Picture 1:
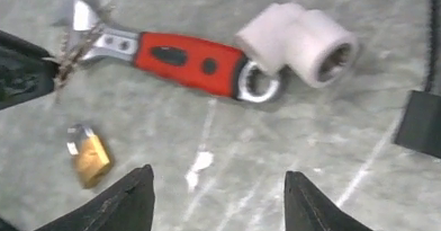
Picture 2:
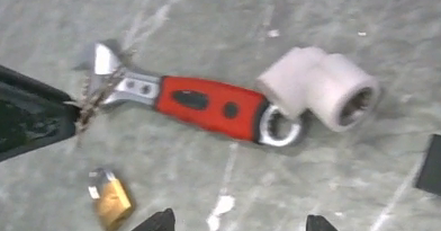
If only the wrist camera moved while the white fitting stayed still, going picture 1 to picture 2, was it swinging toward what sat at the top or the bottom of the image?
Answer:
The top.
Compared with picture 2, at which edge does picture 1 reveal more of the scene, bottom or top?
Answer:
Bottom.
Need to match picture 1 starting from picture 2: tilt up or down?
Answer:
Down.
